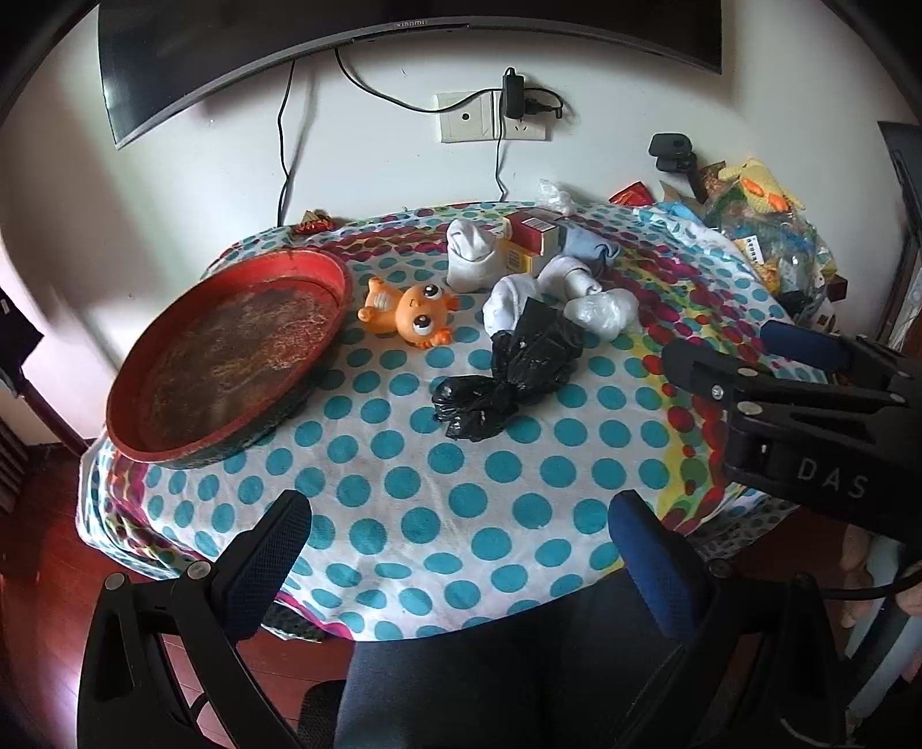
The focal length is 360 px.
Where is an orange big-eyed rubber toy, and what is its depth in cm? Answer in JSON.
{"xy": [418, 313], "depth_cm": 28.7}
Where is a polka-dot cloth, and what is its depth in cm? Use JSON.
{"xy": [433, 534], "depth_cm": 20.4}
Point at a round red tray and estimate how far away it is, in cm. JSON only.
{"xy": [225, 362], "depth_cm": 32.0}
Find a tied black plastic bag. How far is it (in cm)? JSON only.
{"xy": [536, 357], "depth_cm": 24.3}
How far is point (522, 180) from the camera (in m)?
0.511
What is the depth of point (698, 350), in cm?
11.2
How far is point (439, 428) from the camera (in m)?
0.255
